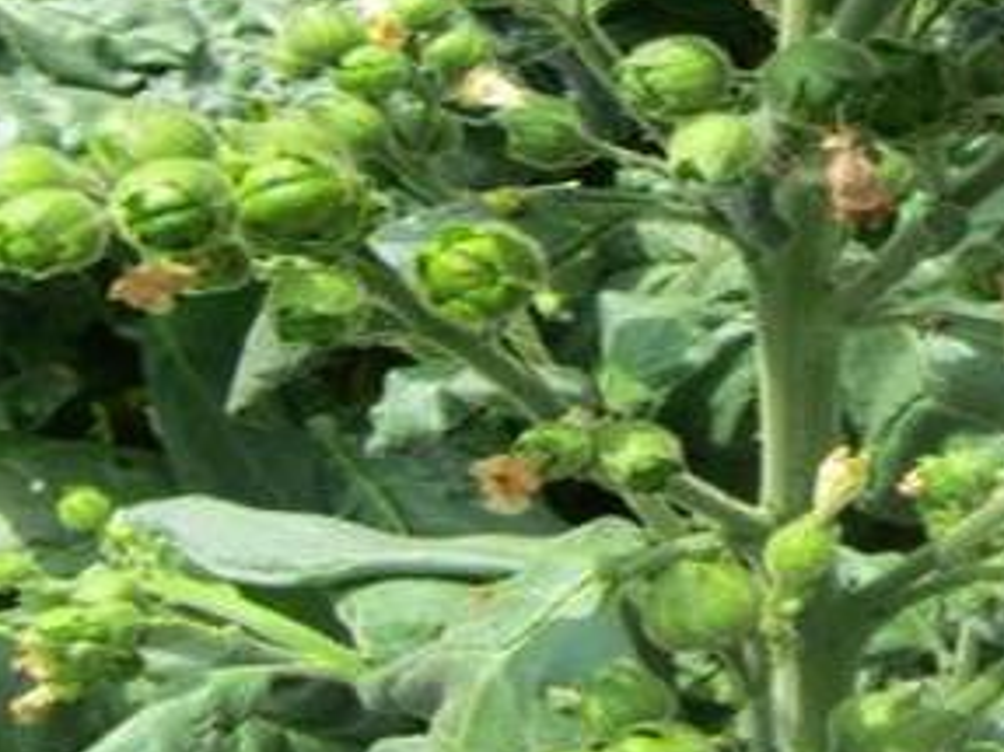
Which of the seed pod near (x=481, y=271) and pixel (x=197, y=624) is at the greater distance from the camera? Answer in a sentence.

Of the seed pod near (x=481, y=271) and pixel (x=197, y=624), the one sitting further away is pixel (x=197, y=624).

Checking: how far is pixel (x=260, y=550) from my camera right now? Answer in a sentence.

Pixel (x=260, y=550) sits 23.3 inches from the camera.

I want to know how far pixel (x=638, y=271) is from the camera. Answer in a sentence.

From where the picture was taken, pixel (x=638, y=271) is about 28.3 inches away.

